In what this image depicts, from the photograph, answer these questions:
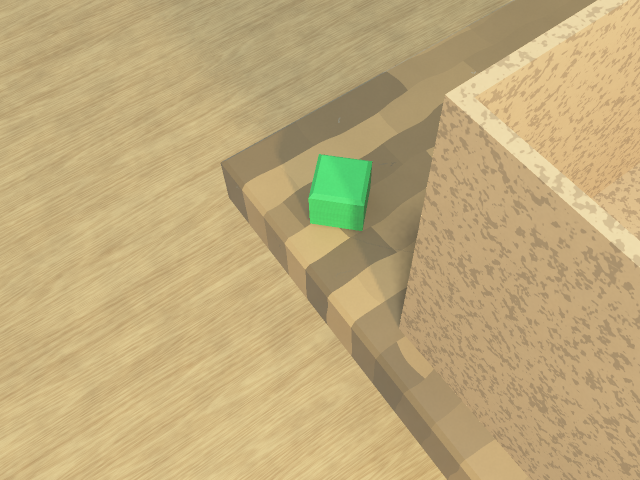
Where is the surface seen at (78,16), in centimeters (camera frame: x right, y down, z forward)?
(-55.2, -51.1, 157.5)

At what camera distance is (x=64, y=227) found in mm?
1288

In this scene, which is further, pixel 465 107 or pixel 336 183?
pixel 336 183

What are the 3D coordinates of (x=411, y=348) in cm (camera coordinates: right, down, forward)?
(3.2, 3.8, 23.9)

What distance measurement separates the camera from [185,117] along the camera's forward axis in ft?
4.648

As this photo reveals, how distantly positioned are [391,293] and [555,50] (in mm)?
121

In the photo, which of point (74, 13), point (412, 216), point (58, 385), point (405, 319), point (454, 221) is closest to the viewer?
point (454, 221)

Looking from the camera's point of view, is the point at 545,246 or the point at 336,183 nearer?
the point at 545,246

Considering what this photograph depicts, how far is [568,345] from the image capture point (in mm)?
152

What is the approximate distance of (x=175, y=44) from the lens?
4.998ft

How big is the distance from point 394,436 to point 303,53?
84.4cm

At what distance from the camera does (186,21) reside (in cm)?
155.9

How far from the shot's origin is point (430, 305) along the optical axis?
207 mm

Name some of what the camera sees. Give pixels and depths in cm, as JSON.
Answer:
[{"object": "block", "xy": [340, 192], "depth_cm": 24.8}]

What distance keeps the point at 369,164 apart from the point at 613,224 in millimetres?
139

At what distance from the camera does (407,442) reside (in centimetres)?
107.4

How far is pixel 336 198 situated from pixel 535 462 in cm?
10.8

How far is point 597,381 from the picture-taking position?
151 mm
